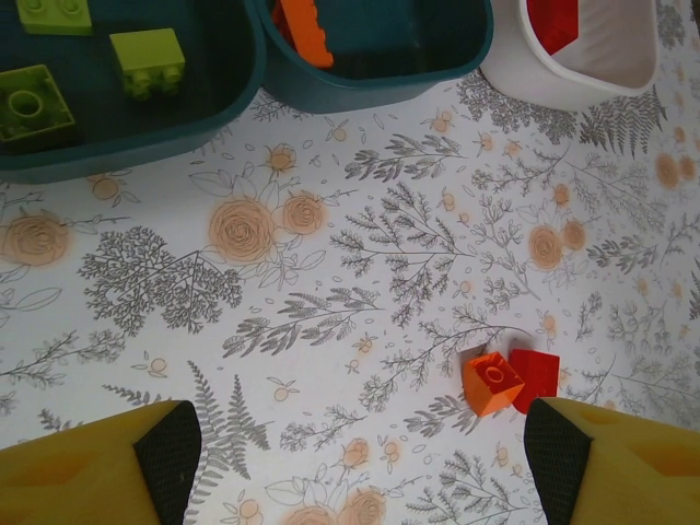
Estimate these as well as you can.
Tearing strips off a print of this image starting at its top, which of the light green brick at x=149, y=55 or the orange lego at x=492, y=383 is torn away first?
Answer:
the light green brick
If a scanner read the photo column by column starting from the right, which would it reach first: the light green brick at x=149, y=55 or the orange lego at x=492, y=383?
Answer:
the orange lego
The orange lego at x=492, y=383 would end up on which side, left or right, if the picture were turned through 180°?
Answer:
left
